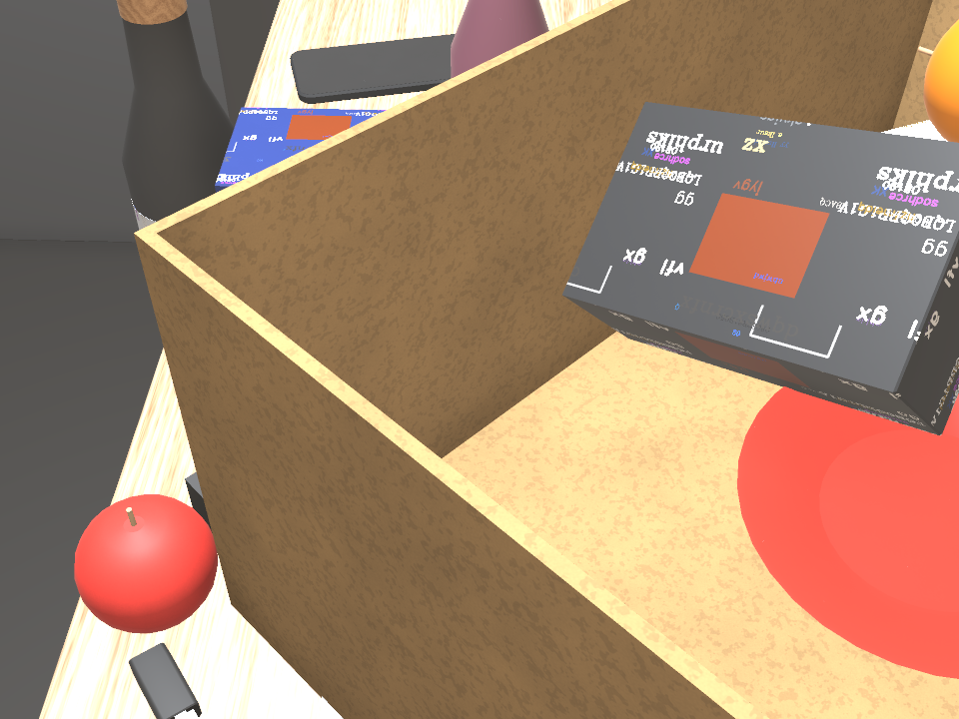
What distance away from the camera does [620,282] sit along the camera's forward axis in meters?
0.463

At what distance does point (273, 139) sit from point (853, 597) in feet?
1.025

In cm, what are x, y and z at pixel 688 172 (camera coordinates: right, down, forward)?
(8.8, -7.9, 45.9)

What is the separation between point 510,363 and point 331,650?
0.656ft

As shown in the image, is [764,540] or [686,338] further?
[686,338]

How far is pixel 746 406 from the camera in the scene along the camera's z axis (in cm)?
61.1

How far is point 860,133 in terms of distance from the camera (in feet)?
1.369

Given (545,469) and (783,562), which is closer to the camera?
(783,562)

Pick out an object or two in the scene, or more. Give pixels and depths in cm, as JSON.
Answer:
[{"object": "phone", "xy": [372, 69], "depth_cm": 86.7}]

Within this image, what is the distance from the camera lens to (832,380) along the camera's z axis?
406 millimetres

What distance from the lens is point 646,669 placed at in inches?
10.22

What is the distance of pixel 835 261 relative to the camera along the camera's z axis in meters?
0.407

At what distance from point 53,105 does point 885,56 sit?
123.1cm

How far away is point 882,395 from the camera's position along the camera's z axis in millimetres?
393

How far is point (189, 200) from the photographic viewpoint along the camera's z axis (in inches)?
20.97

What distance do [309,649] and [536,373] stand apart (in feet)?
0.705

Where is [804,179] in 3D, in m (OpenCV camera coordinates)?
(0.127, -0.070, 0.425)

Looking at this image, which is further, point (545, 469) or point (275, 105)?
point (275, 105)
